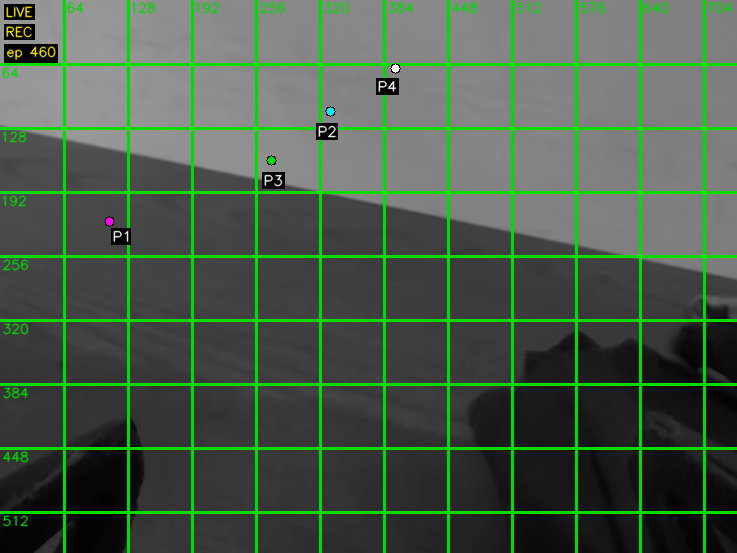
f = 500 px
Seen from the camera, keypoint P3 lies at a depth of 60.9 centimetres.
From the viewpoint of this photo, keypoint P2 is 56.4 centimetres away.
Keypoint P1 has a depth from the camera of 49.1 centimetres.
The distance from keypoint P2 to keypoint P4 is 8.7 centimetres.
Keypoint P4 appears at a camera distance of 52.8 centimetres.
